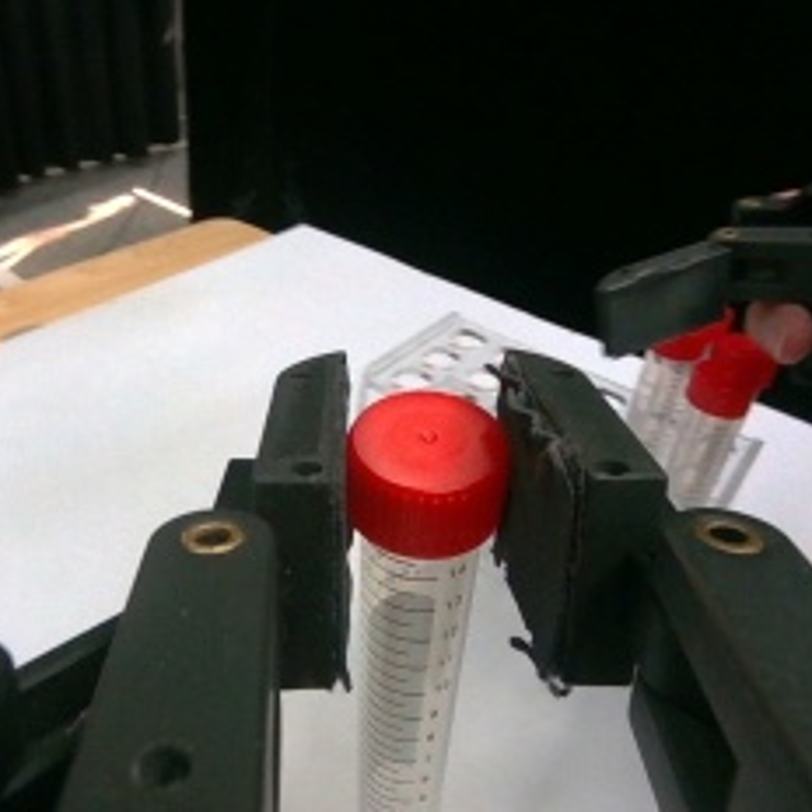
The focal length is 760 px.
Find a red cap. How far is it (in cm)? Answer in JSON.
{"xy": [428, 442], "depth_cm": 9.2}
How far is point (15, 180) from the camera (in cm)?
223.9
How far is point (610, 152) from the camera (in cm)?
99.8
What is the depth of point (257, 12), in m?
1.349
